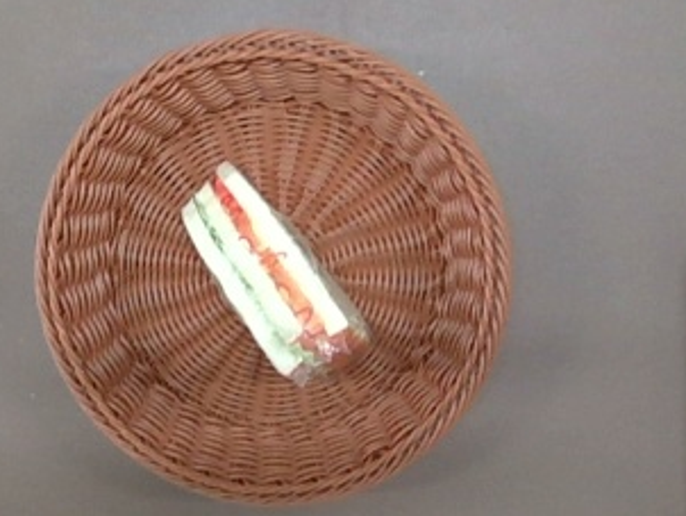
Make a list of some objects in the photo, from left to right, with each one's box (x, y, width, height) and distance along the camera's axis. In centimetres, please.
brown wicker basket: [36, 32, 475, 473], 57.2 cm
wrapped sandwich: [182, 164, 188, 220], 47.7 cm

